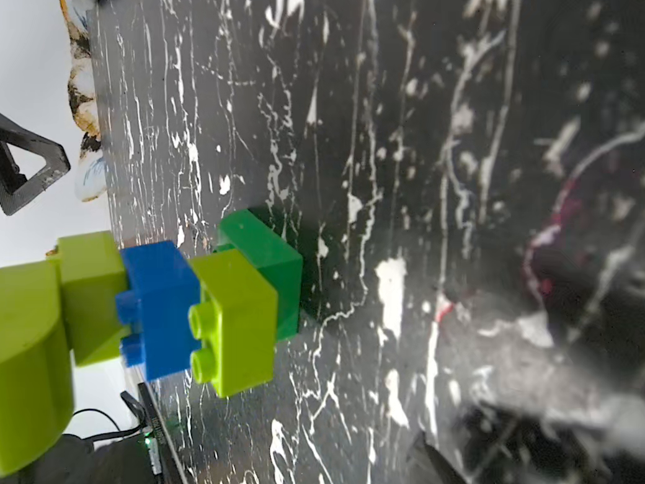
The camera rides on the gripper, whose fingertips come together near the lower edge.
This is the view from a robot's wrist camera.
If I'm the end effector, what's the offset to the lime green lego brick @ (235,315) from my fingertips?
10 millimeters left, 13 millimeters up, 36 millimeters forward
